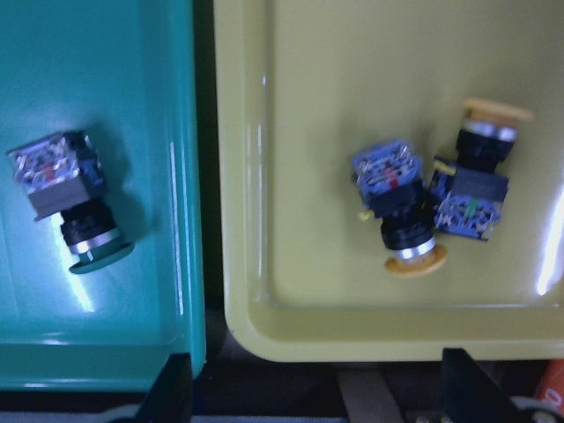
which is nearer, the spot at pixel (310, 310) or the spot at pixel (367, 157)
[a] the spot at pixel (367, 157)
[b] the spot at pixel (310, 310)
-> [a]
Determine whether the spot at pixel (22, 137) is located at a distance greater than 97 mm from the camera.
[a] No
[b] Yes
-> [b]
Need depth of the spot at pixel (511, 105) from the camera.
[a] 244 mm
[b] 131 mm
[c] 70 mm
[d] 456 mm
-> [a]
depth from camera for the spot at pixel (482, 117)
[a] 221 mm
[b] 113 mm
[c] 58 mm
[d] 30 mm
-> [a]
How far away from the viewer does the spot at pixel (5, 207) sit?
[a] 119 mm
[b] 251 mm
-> [b]
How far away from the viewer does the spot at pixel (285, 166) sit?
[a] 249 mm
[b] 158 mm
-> [a]
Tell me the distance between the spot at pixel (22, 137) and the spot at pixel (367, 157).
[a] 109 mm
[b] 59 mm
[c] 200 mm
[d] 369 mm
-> [c]
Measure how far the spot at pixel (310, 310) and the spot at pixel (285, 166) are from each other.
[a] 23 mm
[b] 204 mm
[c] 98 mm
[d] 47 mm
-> [c]
